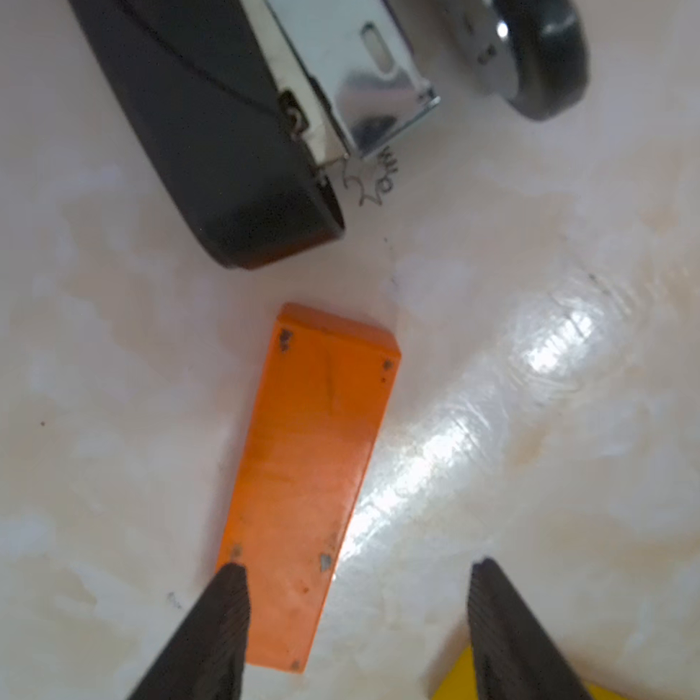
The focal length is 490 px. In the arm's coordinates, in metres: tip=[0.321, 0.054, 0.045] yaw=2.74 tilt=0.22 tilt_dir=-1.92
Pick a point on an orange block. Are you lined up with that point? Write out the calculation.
Orange block: at (316, 473)
Where the gripper would land: (353, 519)
Error right in the image ≈ -0.009 m
Error up in the image ≈ 0.011 m
Image right, in the arm's axes = (cos(yaw), sin(yaw)) = (cos(2.74), sin(2.74)) = (-0.920, 0.391)
Image up, in the arm's axes = (-sin(yaw), cos(yaw)) = (-0.391, -0.920)
Move = error right * image right + error up * image up = -0.009 * (-0.920, 0.391) + 0.011 * (-0.391, -0.920) = (0.004, -0.014) m
New position = tip + move = (0.321, 0.054) + (0.004, -0.014) = (0.325, 0.040) m
Length of the move = sqrt(0.004^2 + (-0.014)^2) = 0.015 m
Lined up (within 0.02 m)? 0.015 < 0.02, so yes
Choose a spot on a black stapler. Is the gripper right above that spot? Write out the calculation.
Black stapler: at (202, 76)
Where the gripper would land: (353, 519)
Error right in the image ≈ -0.025 m
Error up in the image ≈ 0.088 m
Image right, in the arm's axes = (cos(yaw), sin(yaw)) = (cos(2.74), sin(2.74)) = (-0.920, 0.391)
Image up, in the arm's axes = (-sin(yaw), cos(yaw)) = (-0.391, -0.920)
Move = error right * image right + error up * image up = -0.025 * (-0.920, 0.391) + 0.088 * (-0.391, -0.920) = (-0.011, -0.091) m
New position = tip + move = (0.321, 0.054) + (-0.011, -0.091) = (0.310, -0.037) m
Length of the move = sqrt((-0.011)^2 + (-0.091)^2) = 0.092 m
Lined up (within 0.02 m)? 0.092 >= 0.02, so no
